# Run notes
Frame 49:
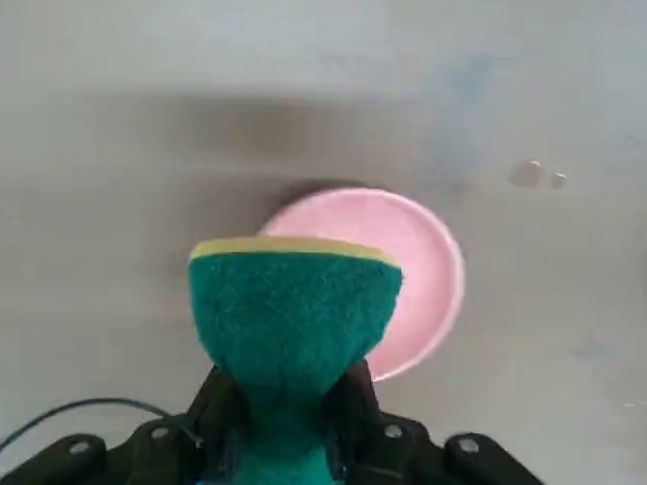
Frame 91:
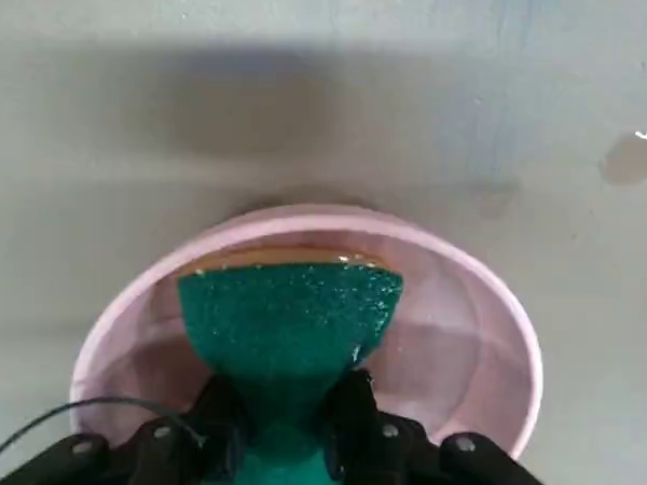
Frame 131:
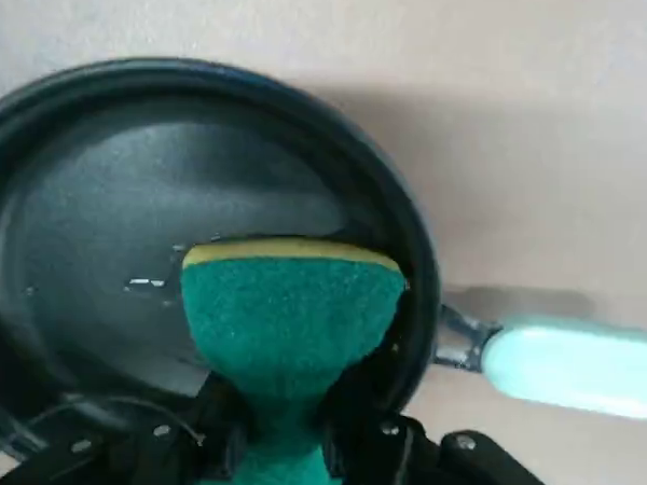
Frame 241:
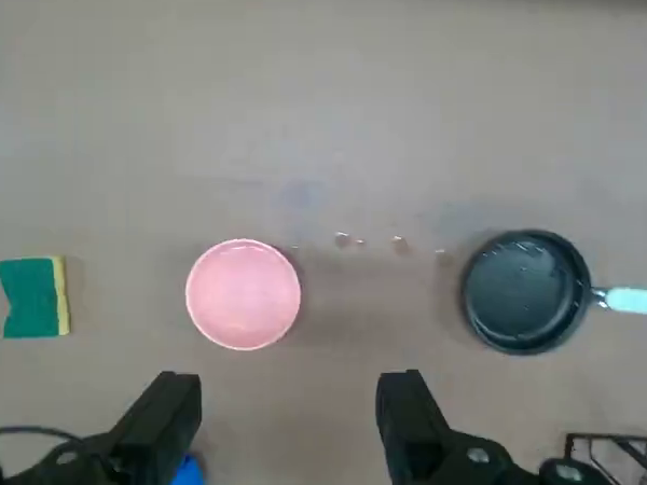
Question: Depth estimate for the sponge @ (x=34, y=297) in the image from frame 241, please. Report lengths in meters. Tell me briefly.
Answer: That's 0.527 m.

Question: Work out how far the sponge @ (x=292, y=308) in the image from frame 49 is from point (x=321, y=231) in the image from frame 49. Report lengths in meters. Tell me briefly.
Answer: It comes to 0.149 m.

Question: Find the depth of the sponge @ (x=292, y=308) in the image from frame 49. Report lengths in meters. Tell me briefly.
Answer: Around 0.120 m.

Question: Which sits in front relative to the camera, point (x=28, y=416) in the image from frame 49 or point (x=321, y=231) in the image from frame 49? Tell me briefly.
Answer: point (x=321, y=231) in the image from frame 49

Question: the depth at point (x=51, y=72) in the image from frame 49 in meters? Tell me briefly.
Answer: Maybe 0.235 m.

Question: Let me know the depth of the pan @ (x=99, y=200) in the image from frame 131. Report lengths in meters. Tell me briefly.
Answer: Depth: 0.140 m.

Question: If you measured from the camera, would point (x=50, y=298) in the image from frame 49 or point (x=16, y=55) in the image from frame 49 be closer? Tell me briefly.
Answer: Point (x=16, y=55) in the image from frame 49 is in front.

